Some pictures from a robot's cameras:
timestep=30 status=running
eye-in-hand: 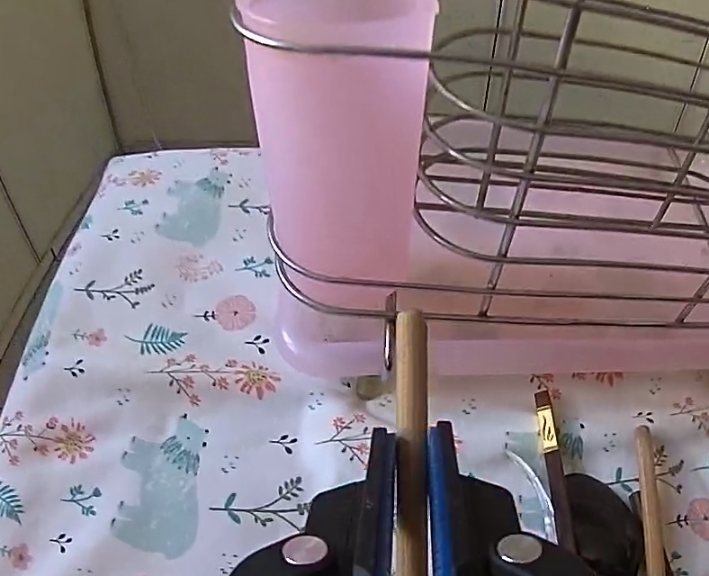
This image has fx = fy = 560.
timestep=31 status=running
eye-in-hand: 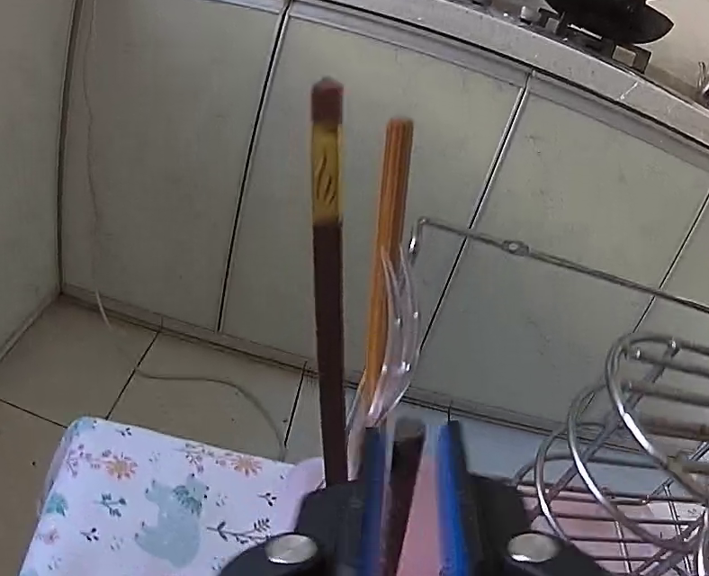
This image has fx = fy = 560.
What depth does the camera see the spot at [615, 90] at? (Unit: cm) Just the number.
76.0
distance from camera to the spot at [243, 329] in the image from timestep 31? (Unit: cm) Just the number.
108.6
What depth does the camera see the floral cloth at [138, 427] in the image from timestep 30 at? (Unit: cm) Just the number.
23.1
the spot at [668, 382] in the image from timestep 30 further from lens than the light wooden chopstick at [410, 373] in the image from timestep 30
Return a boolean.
True
